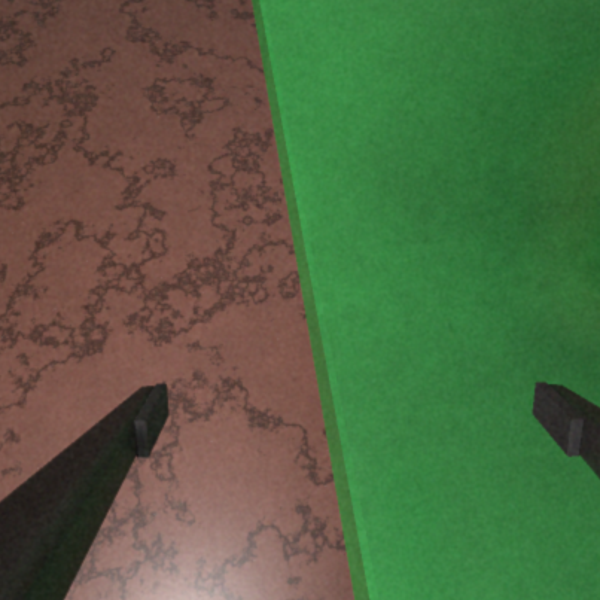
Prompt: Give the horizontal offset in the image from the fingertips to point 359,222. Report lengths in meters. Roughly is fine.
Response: 0.01 m to the right, roughly.

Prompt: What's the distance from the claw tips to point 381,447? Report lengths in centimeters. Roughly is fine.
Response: I'd put it at 5 cm.

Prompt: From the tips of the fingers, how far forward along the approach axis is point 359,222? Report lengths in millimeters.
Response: About 88 mm, forward only.

